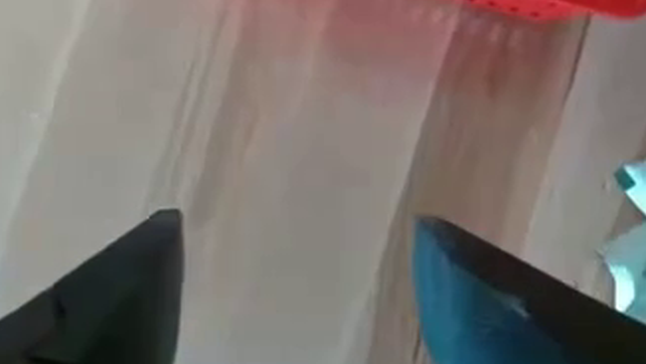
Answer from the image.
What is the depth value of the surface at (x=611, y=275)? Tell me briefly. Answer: The surface at (x=611, y=275) lies at roughly 235mm from the camera.
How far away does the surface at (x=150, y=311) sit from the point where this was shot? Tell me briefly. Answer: The z-distance from the camera to the surface at (x=150, y=311) is 87mm.
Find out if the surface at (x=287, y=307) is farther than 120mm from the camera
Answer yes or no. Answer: Yes
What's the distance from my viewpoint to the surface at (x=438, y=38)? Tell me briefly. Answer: The surface at (x=438, y=38) sits 238mm from the camera.
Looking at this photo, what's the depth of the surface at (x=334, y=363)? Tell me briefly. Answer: The range from the camera to the surface at (x=334, y=363) is 235mm.
